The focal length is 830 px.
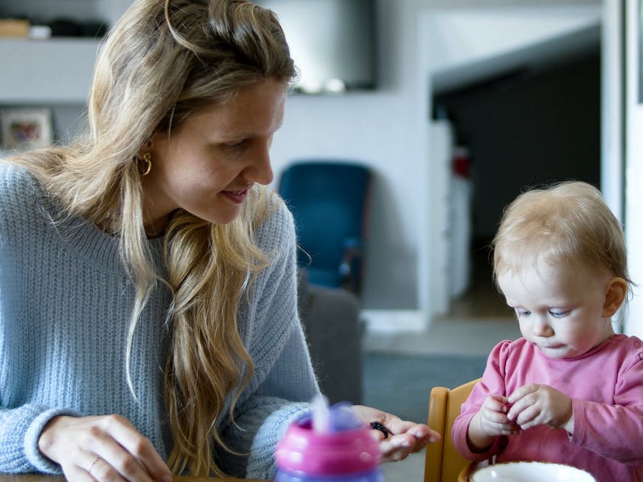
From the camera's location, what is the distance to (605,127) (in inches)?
175

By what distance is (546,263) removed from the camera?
978 millimetres

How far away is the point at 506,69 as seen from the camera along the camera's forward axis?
21.3ft

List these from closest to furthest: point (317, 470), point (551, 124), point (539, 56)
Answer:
point (317, 470) → point (539, 56) → point (551, 124)

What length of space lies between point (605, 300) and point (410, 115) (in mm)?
4182

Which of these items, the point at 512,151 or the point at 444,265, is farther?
the point at 512,151

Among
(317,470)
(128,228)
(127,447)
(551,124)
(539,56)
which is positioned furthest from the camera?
(551,124)

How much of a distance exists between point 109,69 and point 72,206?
0.68ft

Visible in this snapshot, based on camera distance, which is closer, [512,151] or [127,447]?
[127,447]

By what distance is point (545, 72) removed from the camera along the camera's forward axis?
862 cm

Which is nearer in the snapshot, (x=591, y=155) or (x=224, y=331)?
(x=224, y=331)

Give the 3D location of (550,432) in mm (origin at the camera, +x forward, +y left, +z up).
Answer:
(1008, -276, -232)

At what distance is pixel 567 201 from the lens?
3.37ft

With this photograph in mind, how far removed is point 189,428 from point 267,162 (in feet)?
1.36

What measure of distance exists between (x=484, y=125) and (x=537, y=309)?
8.13m

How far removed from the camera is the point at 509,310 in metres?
5.56

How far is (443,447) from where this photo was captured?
1063 mm

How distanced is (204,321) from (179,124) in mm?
295

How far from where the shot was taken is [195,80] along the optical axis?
1094mm

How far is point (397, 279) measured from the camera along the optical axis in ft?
17.3

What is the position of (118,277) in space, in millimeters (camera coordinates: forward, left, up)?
(1236, 301, -54)

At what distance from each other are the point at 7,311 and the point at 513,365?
691 mm

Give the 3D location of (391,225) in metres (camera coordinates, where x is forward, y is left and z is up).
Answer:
(5.24, -0.44, 0.10)
